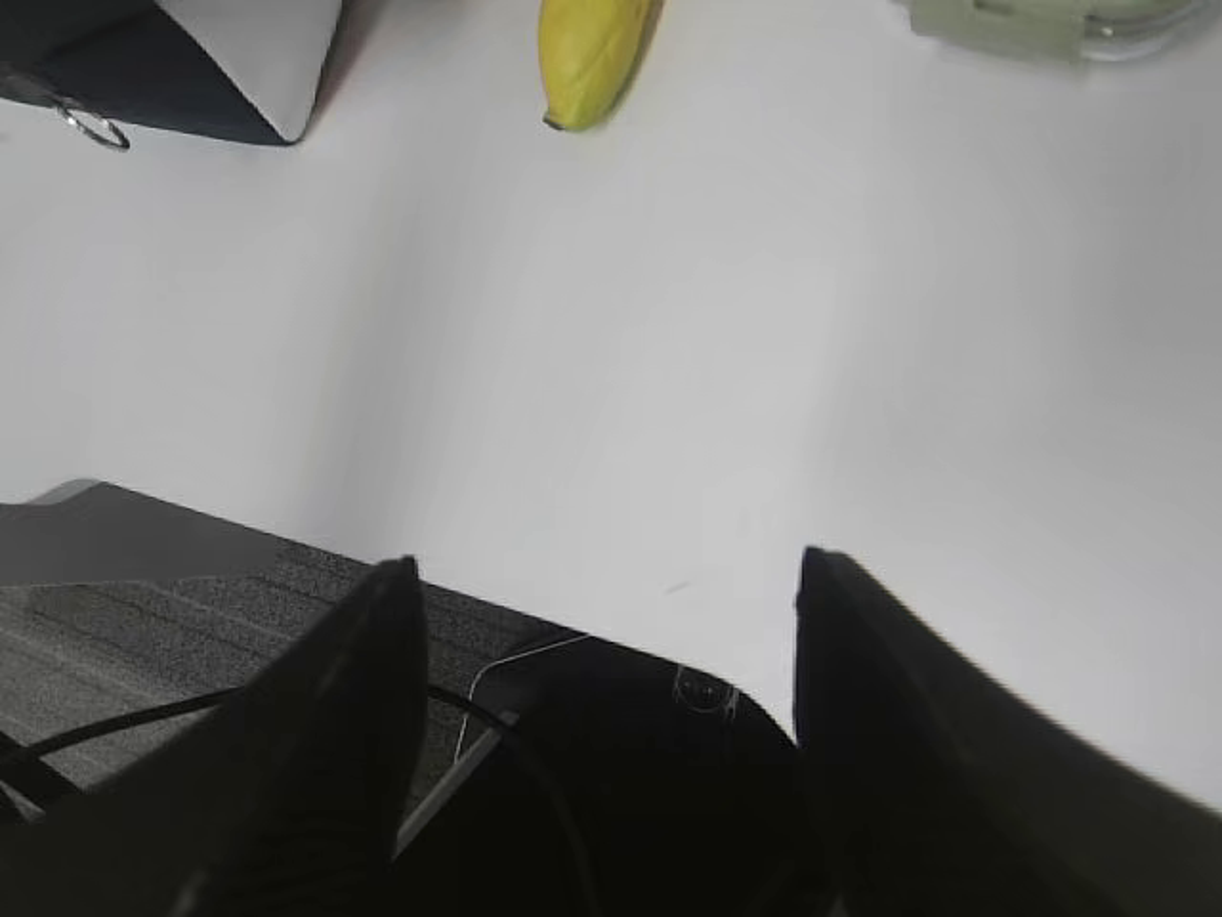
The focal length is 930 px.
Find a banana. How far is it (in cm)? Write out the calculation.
Position in the image: (592, 39)
Opposite edges: (541, 65), (632, 65)
Size in pixels = 632 - 541 = 91 px
Actual size: about 3.3 cm
Depth = focal length * actual size / size in pixels = 930 * 3.3 / 91 = 33.7 cm
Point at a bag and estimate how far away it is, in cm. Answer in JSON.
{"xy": [214, 67], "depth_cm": 35.9}
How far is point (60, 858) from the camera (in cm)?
6.1
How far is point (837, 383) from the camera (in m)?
0.307
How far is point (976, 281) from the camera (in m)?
0.292
